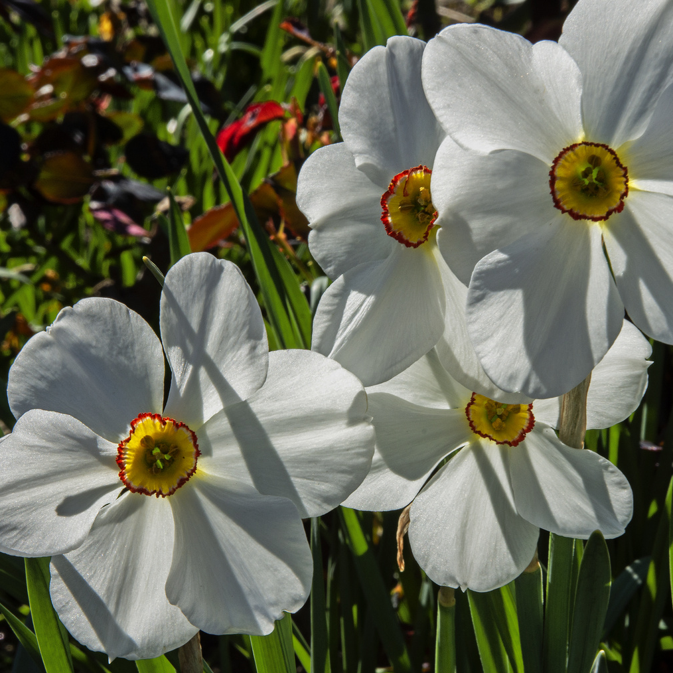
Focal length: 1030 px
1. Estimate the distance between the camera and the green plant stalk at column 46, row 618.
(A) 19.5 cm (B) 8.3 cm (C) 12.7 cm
(A)
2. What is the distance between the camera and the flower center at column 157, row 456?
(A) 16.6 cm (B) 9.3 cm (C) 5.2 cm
(A)
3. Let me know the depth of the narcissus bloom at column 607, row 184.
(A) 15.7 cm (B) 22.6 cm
(A)
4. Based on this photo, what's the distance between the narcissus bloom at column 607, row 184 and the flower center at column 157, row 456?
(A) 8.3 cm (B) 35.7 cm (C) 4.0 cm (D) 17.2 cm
(A)
